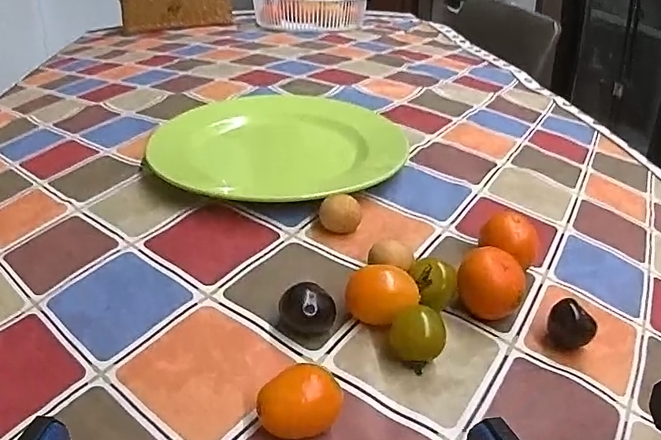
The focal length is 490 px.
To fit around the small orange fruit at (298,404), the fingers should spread 35 mm.
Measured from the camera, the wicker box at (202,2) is 950 mm away.
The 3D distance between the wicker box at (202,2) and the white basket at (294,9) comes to 217 mm.
